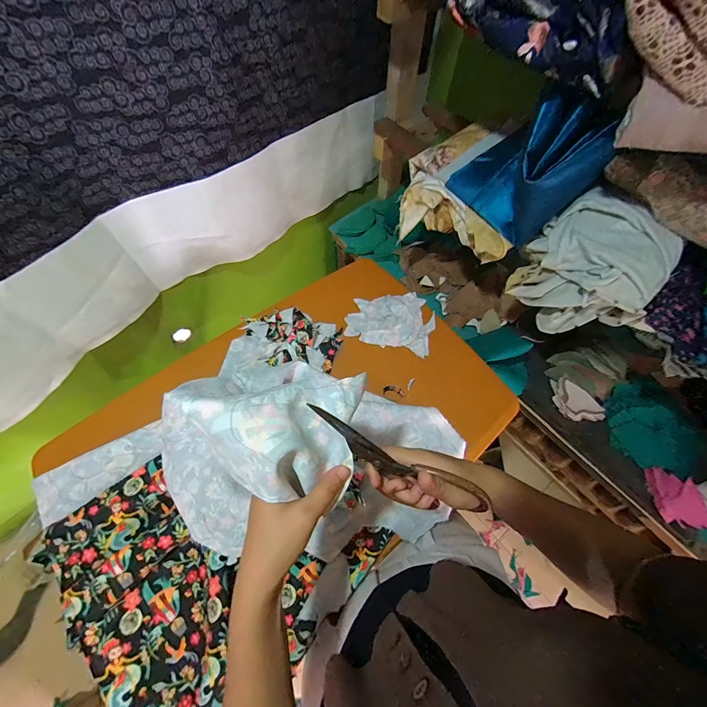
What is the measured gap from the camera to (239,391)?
543 mm

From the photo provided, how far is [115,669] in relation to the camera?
1.374 ft

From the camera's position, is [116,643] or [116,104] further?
[116,104]

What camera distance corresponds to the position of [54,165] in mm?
495

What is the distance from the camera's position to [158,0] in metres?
0.437

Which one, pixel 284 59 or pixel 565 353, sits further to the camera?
pixel 565 353

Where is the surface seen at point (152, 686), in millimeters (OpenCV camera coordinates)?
(-254, 421, 414)

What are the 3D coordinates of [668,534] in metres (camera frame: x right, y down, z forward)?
(0.589, 0.338, 0.613)

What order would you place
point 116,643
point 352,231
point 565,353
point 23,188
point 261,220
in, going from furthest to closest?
point 352,231, point 261,220, point 565,353, point 23,188, point 116,643

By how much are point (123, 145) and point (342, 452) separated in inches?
23.99

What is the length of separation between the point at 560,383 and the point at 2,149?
1013 mm

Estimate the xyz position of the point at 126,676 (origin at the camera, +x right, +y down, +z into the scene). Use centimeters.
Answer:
(-28.8, 41.0, 41.6)

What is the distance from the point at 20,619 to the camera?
94.7cm

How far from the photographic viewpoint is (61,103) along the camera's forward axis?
458mm

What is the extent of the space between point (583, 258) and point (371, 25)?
599 mm

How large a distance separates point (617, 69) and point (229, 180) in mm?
622

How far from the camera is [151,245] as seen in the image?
692 mm

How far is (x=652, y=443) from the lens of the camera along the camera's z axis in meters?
0.661

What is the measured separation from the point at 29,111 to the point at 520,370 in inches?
36.43

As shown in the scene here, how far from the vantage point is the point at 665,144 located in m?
0.376

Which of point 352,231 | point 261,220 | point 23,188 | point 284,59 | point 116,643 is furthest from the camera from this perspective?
point 352,231

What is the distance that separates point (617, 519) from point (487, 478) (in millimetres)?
751

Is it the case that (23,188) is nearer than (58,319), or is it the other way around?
(23,188)
